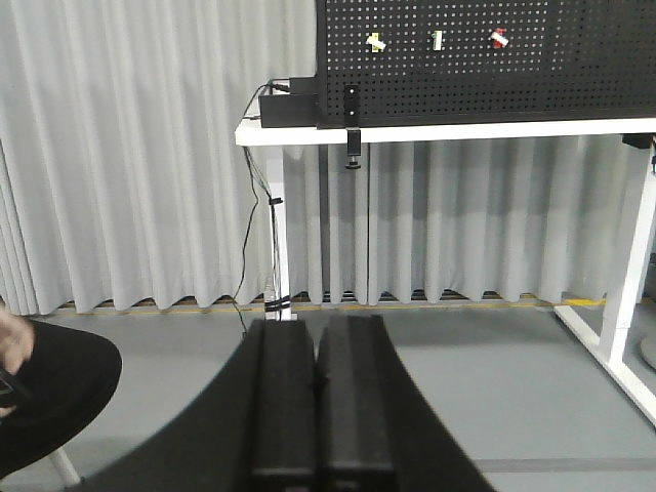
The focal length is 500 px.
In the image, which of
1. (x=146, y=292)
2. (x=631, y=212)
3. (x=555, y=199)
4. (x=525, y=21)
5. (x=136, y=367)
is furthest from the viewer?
(x=146, y=292)

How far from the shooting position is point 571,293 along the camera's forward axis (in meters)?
2.081

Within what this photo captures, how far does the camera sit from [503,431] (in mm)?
1401

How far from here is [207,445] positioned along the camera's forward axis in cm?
7.0

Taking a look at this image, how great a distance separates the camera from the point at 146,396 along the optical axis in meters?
1.576

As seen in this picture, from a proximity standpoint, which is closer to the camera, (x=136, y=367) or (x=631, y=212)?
(x=631, y=212)

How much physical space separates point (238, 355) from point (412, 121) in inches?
42.24

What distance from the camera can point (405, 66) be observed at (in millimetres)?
1074

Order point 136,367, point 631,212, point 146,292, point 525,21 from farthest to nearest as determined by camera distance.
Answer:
point 146,292 → point 136,367 → point 631,212 → point 525,21

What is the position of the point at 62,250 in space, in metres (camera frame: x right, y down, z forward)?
(-1.016, 0.106, 2.028)

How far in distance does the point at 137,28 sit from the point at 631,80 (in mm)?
1470

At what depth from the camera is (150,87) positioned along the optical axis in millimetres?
1801

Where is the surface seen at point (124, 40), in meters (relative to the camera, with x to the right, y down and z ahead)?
(-0.646, -0.617, 1.707)

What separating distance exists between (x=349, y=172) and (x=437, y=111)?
2.469 ft

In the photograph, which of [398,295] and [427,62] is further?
[398,295]

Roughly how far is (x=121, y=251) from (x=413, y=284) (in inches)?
45.98

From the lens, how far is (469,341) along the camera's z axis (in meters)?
1.813

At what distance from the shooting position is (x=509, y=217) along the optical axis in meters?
1.934

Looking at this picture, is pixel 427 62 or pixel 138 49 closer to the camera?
pixel 427 62

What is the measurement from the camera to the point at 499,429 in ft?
4.597

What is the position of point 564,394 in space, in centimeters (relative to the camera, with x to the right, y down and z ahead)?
(74.5, 51.4, 154.0)

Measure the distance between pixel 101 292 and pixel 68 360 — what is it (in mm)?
1239

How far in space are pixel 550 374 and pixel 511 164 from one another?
737 mm
